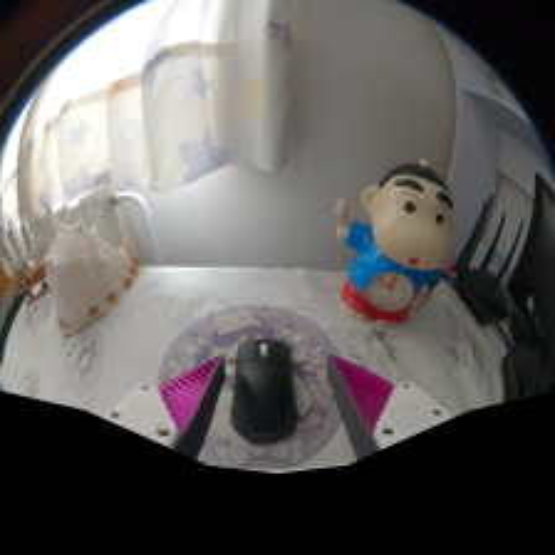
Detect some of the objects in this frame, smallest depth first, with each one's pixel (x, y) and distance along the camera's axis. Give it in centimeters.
1. black computer mouse: [263, 410], 17.6 cm
2. cartoon boy figurine clock: [397, 261], 20.7 cm
3. round purple mouse pad: [219, 333], 27.0 cm
4. white pipe: [115, 196], 43.3 cm

